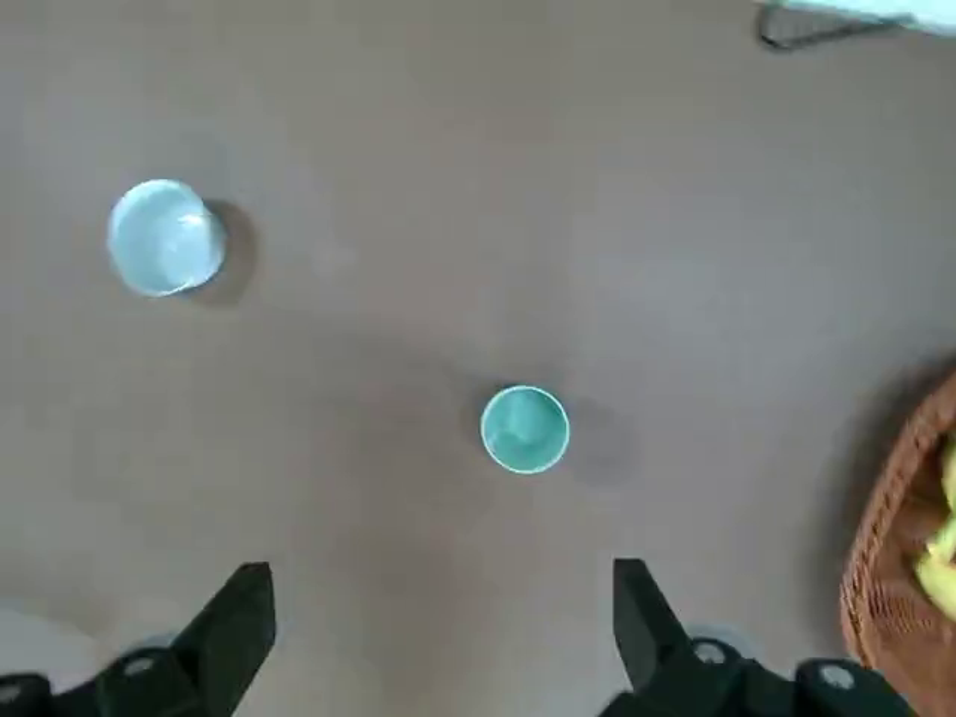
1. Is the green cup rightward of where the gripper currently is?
yes
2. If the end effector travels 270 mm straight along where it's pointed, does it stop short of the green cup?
yes
